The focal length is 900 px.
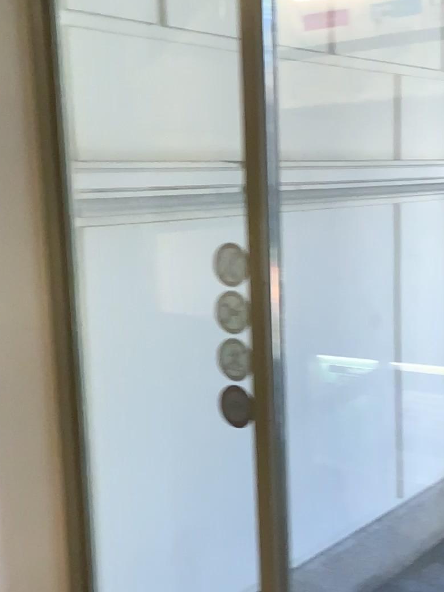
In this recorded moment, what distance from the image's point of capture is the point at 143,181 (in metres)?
2.67

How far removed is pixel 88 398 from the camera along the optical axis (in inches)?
103

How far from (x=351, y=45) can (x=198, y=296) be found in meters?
1.33

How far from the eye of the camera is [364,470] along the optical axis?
3.88 m

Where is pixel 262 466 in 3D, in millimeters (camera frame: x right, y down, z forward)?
(86, 361, 1908)

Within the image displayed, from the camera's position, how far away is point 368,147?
377 centimetres

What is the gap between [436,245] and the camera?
429cm

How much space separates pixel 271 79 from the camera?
3.14 meters

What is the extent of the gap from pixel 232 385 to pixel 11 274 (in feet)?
2.05

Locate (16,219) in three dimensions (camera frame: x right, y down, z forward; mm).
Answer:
(-504, -186, 2226)

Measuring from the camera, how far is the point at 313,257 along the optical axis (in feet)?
11.3

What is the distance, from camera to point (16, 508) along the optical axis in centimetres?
229

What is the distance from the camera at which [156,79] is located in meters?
2.78

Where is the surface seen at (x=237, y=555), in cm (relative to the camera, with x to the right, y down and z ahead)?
(5, 93, 322)
